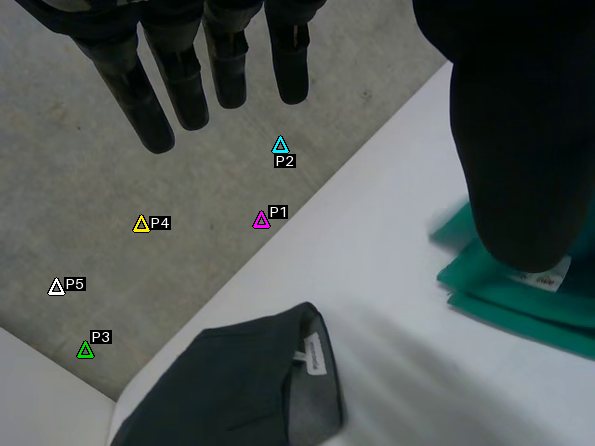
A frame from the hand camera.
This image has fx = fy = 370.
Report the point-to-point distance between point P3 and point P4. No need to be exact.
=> roughly 25cm
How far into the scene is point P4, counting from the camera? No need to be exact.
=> About 66cm.
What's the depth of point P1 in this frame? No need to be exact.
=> Roughly 73cm from the viewpoint.
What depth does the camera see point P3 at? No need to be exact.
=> Maybe 66cm.
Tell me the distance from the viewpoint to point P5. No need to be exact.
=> It's about 62cm away.
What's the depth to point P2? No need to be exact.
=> I'd say 72cm.
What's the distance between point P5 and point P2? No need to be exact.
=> Best guess: 48cm.
